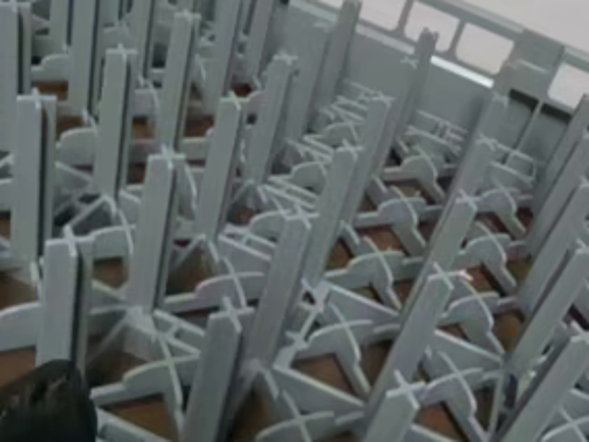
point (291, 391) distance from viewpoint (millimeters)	289
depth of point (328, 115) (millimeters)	452
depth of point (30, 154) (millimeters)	276
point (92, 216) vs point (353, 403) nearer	point (353, 403)
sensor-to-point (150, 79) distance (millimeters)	432
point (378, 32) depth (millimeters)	467
